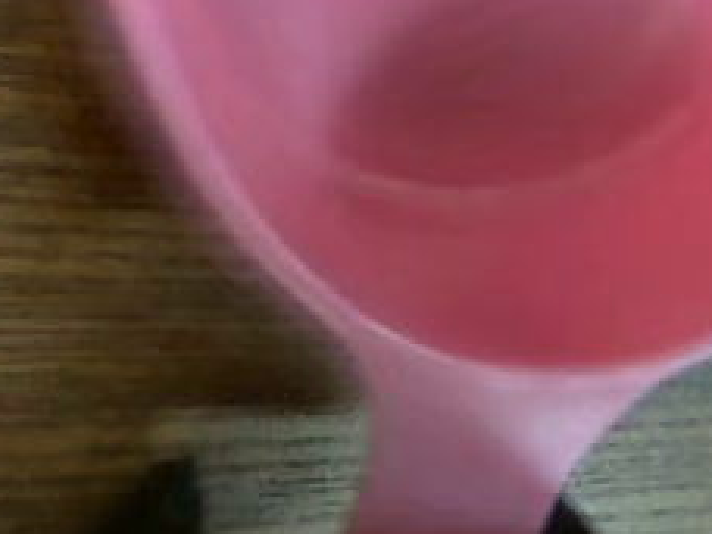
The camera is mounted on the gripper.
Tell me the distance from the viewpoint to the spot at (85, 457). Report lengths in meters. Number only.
0.097
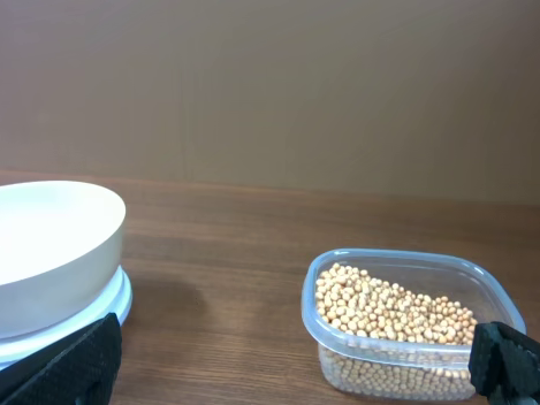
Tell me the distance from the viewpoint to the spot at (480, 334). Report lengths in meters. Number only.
0.092
